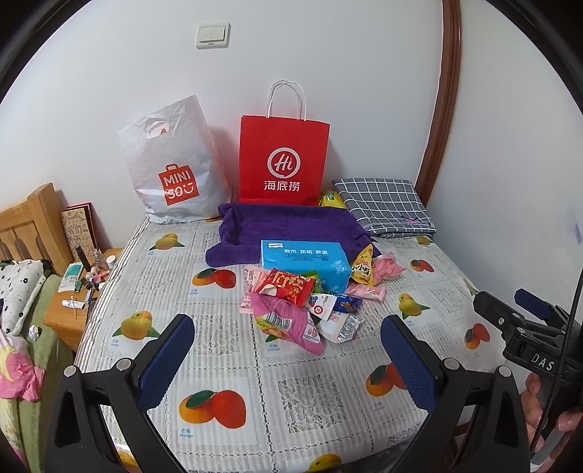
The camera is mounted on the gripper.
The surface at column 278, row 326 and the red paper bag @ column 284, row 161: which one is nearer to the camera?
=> surface at column 278, row 326
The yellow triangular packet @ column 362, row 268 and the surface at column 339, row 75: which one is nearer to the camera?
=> yellow triangular packet @ column 362, row 268
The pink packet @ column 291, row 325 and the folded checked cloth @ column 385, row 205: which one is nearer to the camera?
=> pink packet
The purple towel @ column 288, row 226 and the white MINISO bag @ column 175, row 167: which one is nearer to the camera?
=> white MINISO bag
